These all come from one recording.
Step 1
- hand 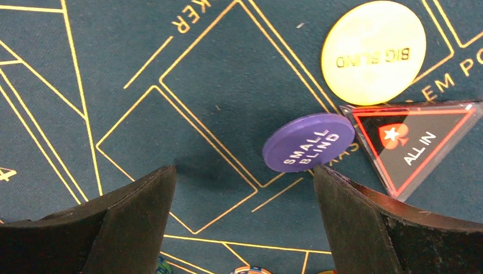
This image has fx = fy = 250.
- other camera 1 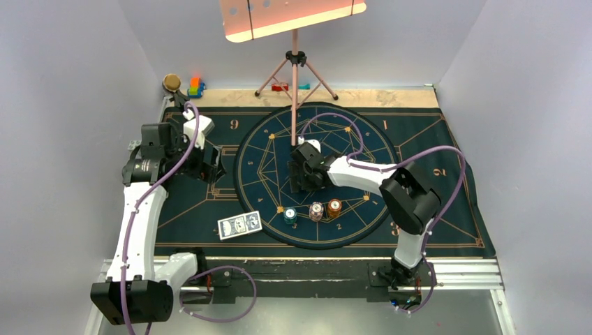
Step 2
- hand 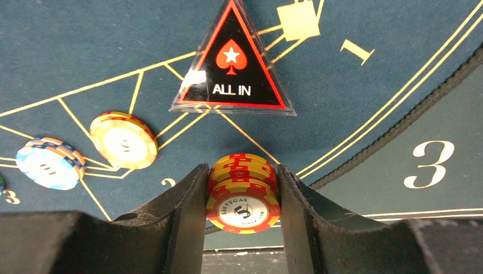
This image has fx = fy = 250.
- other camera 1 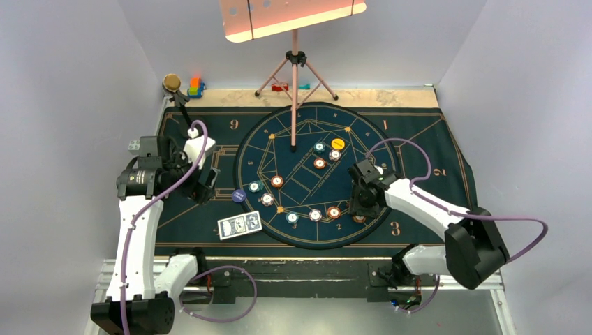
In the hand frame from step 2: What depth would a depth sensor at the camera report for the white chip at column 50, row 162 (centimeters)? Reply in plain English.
The depth is 16.4 cm.

